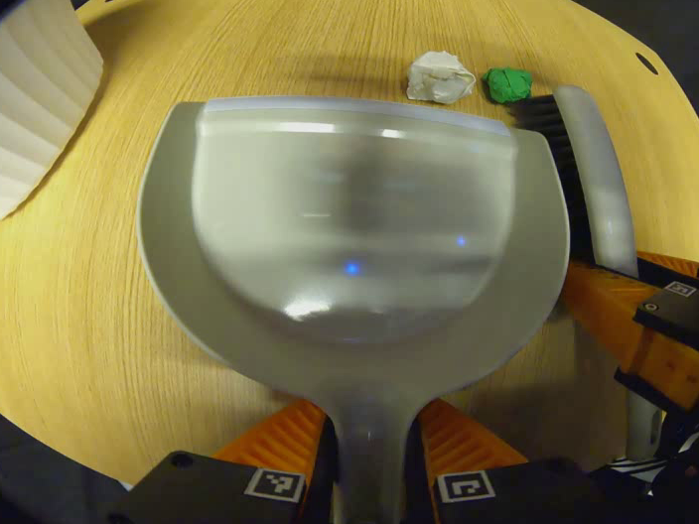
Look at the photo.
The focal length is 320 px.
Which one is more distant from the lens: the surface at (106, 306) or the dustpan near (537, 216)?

the surface at (106, 306)

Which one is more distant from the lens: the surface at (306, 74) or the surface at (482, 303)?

the surface at (306, 74)

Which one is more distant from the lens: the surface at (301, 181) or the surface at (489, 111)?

the surface at (489, 111)

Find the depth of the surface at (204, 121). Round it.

~0.16 metres

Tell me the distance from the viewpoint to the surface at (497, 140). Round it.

~0.16 metres

